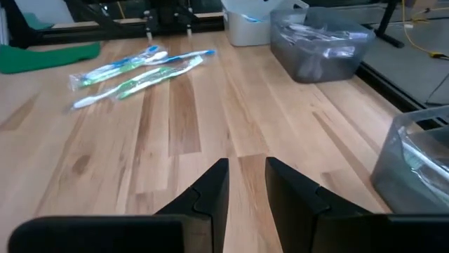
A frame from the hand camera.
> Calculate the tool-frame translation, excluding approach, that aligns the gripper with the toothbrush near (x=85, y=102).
10.0 in to the left, then 1.5 in down.
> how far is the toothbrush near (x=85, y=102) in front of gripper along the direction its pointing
10.7 in.
